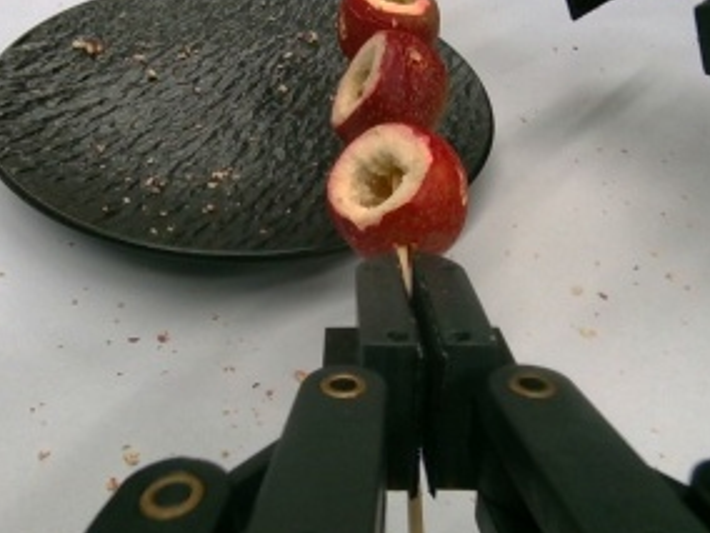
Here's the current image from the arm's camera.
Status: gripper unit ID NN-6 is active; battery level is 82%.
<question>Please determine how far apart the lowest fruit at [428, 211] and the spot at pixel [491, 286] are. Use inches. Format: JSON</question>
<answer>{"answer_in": 4.4}</answer>
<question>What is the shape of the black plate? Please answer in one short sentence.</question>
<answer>The black plate is round.</answer>
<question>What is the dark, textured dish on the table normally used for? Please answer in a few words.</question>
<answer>Serving or holding food.</answer>
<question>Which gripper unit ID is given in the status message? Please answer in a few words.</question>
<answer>Unit ID NN-6.</answer>
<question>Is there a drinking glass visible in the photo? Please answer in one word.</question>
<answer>No</answer>
